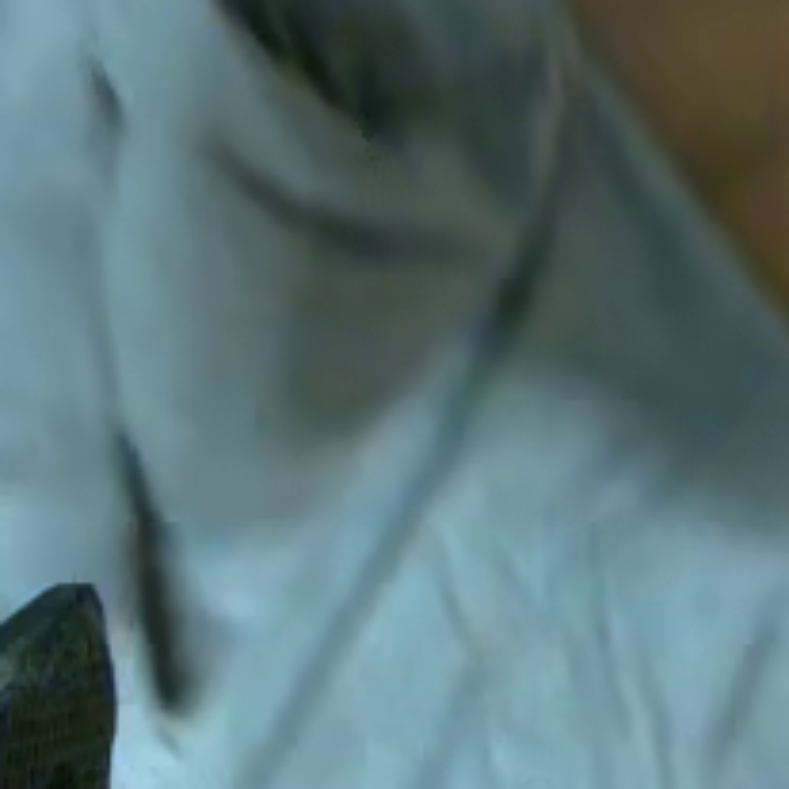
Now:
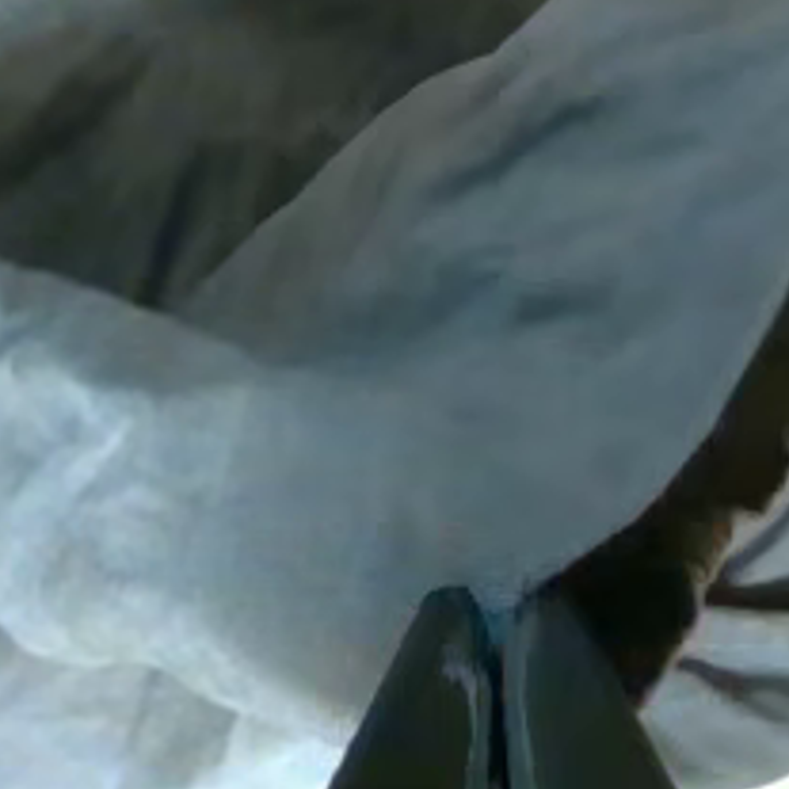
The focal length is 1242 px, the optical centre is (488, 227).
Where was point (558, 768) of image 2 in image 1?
on the gripper
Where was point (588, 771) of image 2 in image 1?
on the gripper
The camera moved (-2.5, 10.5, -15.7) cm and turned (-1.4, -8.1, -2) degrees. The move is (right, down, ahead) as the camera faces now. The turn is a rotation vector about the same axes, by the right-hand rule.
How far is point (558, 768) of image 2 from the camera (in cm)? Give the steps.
Match in image 1: it moves with the camera, so can't triangulate
Depth: about 6.7 cm
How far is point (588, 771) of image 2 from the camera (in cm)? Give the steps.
Match in image 1: it moves with the camera, so can't triangulate
Depth: about 6.7 cm
